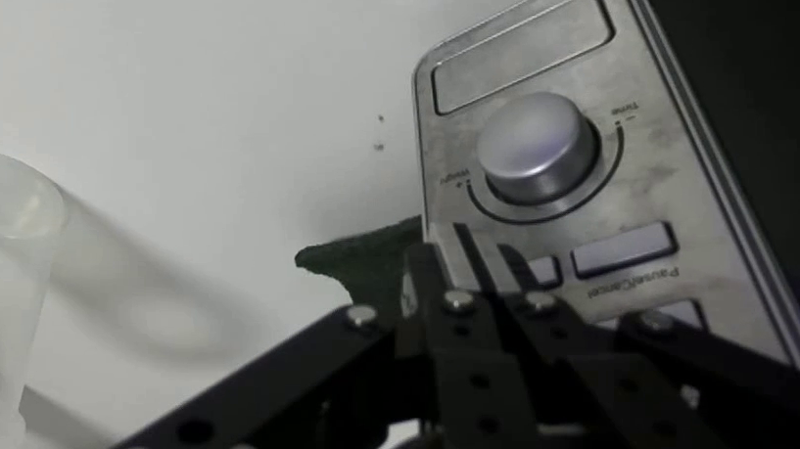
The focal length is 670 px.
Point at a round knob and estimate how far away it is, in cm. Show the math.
Position in the image: (537, 146)
Opposite edges: (484, 174), (590, 121)
Size in the image = √((590 - 484)² + (174 - 121)²) = 119 px
True size ≈ 3.1 cm
Depth = focal length × true size / size in the image = 670 × 3.1 / 119 = 17.5 cm
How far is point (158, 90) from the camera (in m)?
0.300
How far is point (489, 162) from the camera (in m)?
0.190
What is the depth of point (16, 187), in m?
0.350
